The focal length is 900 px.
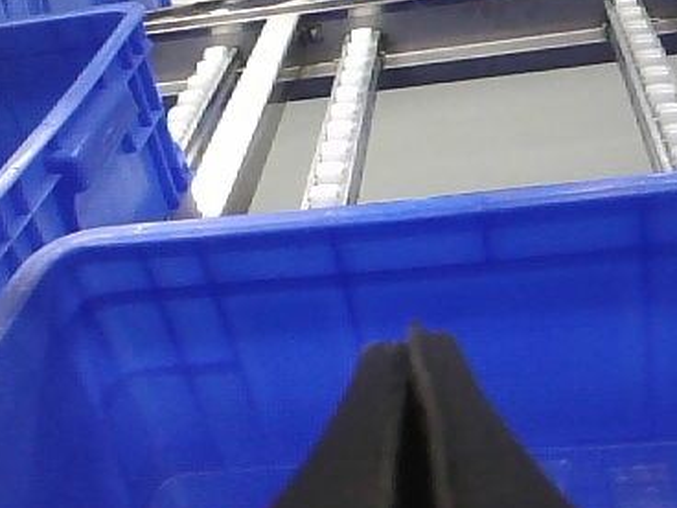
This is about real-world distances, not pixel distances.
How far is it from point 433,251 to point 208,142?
55.5cm

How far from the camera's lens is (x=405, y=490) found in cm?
9.3

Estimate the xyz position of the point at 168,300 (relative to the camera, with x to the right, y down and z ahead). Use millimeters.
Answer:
(-83, 22, 454)

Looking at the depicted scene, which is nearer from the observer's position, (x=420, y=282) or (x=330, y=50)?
(x=420, y=282)

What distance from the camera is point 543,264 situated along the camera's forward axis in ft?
1.359

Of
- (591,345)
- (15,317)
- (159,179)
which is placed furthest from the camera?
(159,179)

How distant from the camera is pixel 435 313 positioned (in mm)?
440

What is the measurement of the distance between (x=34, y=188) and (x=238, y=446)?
18.9 cm

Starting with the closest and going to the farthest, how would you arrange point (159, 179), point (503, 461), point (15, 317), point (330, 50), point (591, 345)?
point (503, 461) < point (15, 317) < point (591, 345) < point (159, 179) < point (330, 50)

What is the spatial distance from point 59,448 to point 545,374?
0.762 feet

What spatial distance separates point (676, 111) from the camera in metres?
0.762

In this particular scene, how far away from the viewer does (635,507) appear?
1.494 feet

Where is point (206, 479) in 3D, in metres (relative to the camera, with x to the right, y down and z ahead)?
(-0.071, 0.122, 0.521)

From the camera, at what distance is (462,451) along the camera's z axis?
0.285 feet

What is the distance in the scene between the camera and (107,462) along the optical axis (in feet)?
1.568

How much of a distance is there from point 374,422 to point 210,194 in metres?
0.687

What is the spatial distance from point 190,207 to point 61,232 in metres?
0.194

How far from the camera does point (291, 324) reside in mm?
455

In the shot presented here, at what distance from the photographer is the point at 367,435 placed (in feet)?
0.299

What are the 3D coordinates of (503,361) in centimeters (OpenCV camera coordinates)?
(8.2, 5.3, 45.5)

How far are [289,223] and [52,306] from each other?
0.116m

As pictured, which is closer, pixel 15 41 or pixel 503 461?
pixel 503 461
